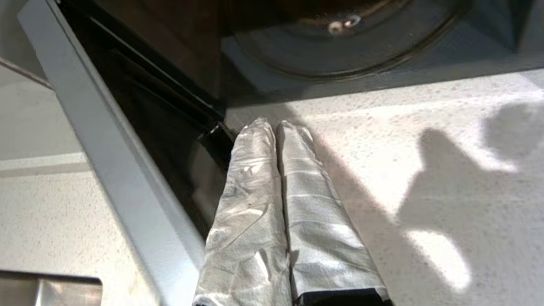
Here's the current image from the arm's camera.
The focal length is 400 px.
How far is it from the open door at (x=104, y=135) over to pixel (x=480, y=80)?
About 38.9 cm
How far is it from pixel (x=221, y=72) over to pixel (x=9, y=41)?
About 23.9 cm
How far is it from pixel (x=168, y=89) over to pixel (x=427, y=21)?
About 27.3 cm
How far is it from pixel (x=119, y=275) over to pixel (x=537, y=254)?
About 49.2 cm
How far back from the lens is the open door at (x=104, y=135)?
About 22.4 cm
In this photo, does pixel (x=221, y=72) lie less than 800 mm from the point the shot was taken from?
Yes
